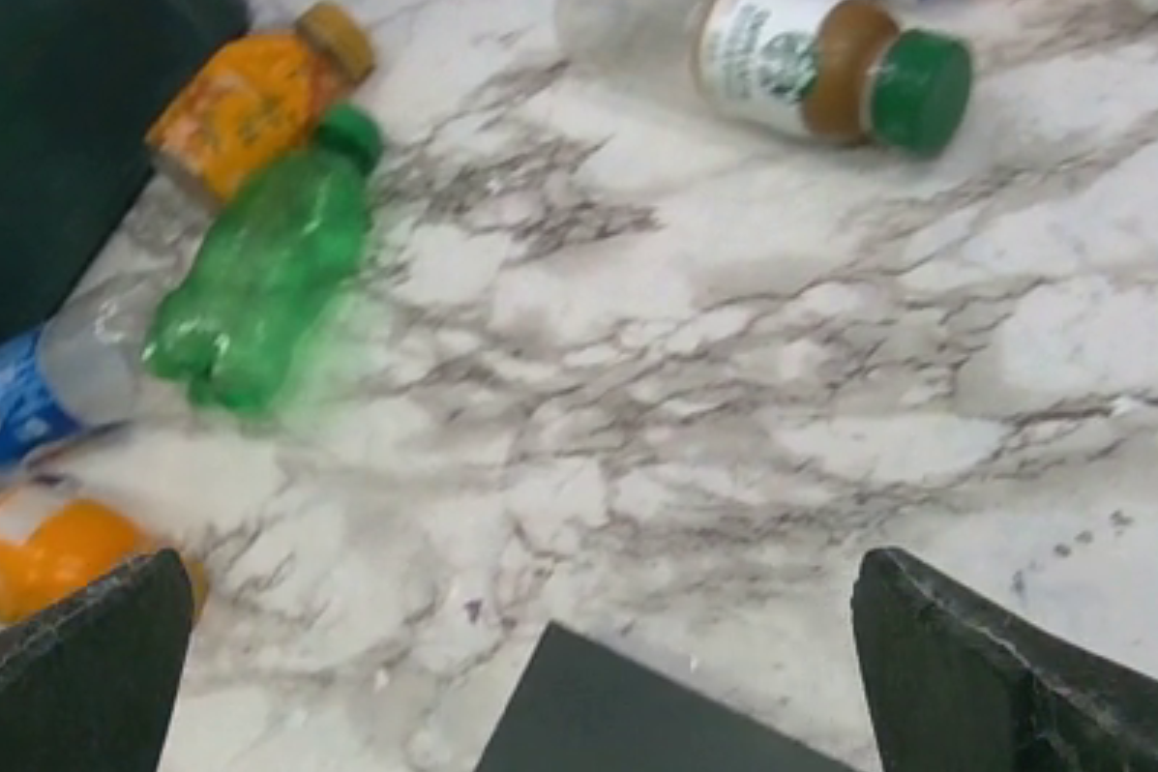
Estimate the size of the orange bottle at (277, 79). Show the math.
Real span ≈ 11.8 cm
Endpoints: (177, 180), (345, 12)
Span in pixels = √((345 − 177)² + (180 − 12)²) = 238 px
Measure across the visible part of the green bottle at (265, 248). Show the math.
Real span ≈ 6.0 cm
Endpoints: (218, 219), (336, 292)
Span in pixels = √((336 − 218)² + (292 − 219)²) = 139 px
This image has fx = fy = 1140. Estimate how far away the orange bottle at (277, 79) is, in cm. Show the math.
Distance = focal length × real span ÷ span in pixels = 1140 × 11.8 ÷ 238 = 56.5 cm
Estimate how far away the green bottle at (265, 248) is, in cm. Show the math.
Distance = focal length × real span ÷ span in pixels = 1140 × 6.0 ÷ 139 = 49.2 cm
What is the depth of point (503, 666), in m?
0.417
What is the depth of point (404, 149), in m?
0.551
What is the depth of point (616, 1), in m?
0.475
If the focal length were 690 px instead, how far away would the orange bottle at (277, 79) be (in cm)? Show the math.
Distance = focal length × real span ÷ span in pixels = 690 × 11.8 ÷ 238 = 34.2 cm
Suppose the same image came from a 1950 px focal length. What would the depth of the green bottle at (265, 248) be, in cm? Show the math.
Distance = focal length × real span ÷ span in pixels = 1950 × 6.0 ÷ 139 = 84.2 cm
